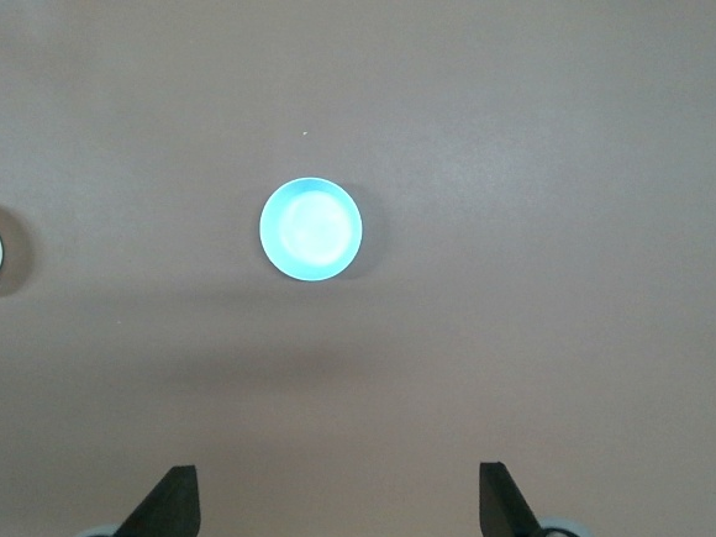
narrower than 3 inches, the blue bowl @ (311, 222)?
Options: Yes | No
No
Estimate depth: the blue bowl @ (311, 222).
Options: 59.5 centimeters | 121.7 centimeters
59.5 centimeters
